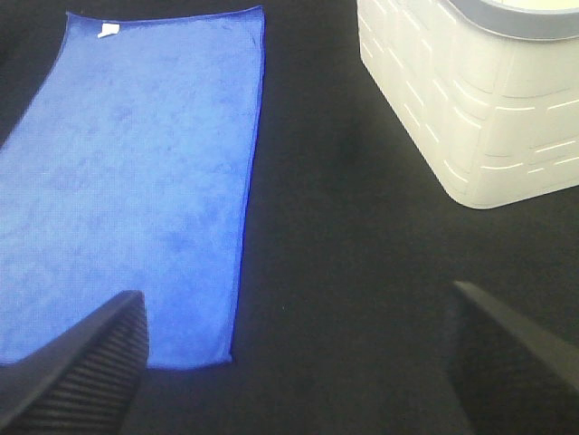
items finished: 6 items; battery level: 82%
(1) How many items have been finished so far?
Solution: So far, 6 items have been finished.
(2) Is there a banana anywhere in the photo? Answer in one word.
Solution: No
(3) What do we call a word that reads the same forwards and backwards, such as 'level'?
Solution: A word that reads the same in both directions is called a palindrome.
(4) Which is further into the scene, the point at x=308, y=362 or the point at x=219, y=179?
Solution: the point at x=219, y=179
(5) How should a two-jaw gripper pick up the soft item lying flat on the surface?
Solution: Pinch it gently at a corner or edge and lift it slowly so it doesn't bunch up.
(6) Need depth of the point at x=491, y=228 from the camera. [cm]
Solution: About 41.8cm.
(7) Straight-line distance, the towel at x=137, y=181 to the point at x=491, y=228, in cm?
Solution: My estimate is 37.1cm.
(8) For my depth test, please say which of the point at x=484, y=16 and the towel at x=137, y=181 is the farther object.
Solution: It would be the towel at x=137, y=181.
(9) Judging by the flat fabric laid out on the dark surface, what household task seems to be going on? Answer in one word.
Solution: Folding
